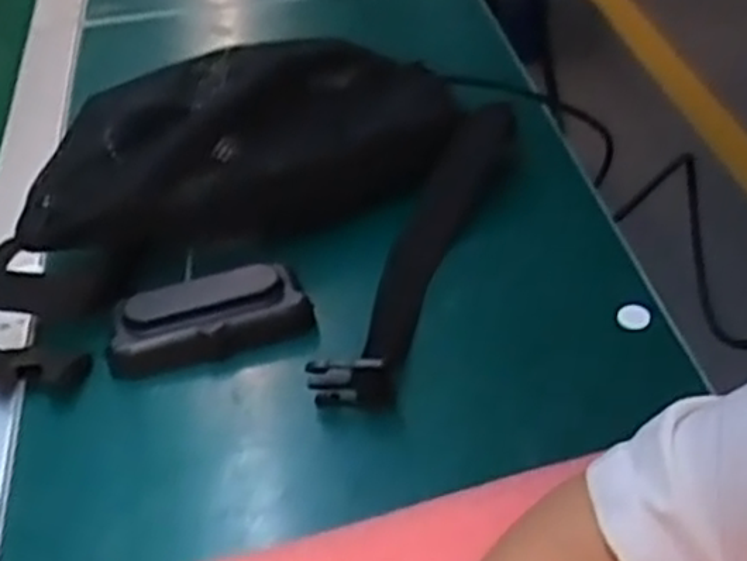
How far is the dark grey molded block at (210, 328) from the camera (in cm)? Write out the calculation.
Endpoints: (107, 348), (308, 297)
Real span: about 11.3 cm
Span in pixels = sqrt((308 - 107)^2 + (348 - 297)^2) = 207 px
Focal length: about 920 px
Depth = focal length * real span / span in pixels = 920 * 11.3 / 207 = 50.2 cm
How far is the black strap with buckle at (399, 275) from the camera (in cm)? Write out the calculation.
Endpoints: (511, 109), (319, 406)
Real span: about 20.9 cm
Span in pixels = sqrt((511 - 319)^2 + (406 - 109)^2) = 354 px
Depth = focal length * real span / span in pixels = 920 * 20.9 / 354 = 54.3 cm
